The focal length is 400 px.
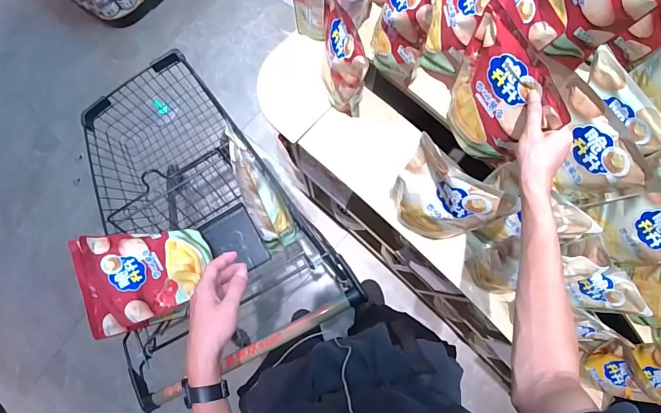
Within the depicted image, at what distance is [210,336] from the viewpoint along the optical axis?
1.500ft

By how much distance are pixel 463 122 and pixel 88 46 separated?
80.53 inches

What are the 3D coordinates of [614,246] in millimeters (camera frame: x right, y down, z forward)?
(535, 56, 614)

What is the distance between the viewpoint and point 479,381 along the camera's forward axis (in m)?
1.45

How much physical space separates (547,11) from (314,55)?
54.2 centimetres

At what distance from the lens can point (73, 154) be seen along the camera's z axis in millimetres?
1671

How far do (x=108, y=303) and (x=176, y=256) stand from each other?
189 mm

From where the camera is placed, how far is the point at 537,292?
42.9 centimetres

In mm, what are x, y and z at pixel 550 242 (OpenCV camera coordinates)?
(274, 36, 445)

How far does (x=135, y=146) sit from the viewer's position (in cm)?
114.8

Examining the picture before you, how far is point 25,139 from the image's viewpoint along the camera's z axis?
1.74m

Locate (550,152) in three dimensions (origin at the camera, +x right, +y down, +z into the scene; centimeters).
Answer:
(29.2, -7.9, 47.4)

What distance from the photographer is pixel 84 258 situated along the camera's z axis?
66.2 cm

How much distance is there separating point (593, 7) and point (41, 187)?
7.293ft

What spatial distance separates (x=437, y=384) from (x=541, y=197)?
0.27 metres

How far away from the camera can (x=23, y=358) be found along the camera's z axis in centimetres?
150.8

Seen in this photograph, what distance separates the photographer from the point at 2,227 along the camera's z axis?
5.538 ft

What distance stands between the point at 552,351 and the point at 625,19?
18.27 inches
